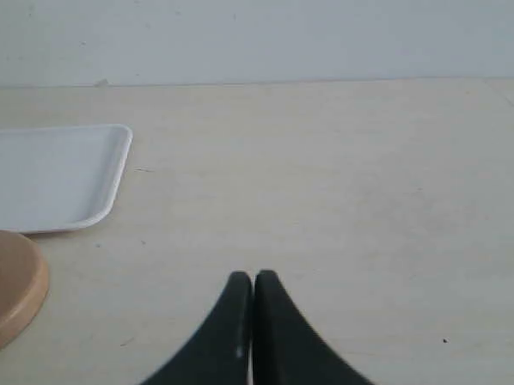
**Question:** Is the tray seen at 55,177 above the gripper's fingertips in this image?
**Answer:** Yes.

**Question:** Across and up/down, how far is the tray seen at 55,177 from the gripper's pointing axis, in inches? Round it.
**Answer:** To line the gripper up with the tray seen at 55,177 in its own frame, it should move 9 inches left and 3 inches down.

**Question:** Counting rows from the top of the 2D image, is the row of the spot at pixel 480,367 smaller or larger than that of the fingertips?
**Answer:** The row number is larger for the spot at pixel 480,367.

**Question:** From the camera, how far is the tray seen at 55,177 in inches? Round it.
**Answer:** The distance from the camera to the tray seen at 55,177 comes out to 19 inches.

